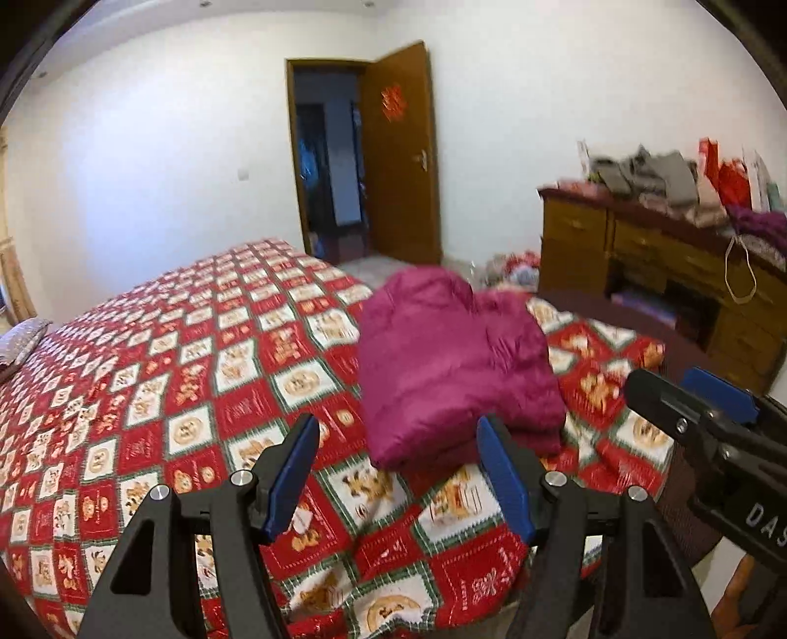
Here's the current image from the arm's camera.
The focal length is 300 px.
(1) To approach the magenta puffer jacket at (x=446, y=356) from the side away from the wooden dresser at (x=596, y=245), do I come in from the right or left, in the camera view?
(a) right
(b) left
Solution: b
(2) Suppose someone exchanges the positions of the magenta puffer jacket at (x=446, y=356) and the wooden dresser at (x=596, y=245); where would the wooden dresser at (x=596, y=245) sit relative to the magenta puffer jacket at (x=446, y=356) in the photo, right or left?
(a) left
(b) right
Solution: a
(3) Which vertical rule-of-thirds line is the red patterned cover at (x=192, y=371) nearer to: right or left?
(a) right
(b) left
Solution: b
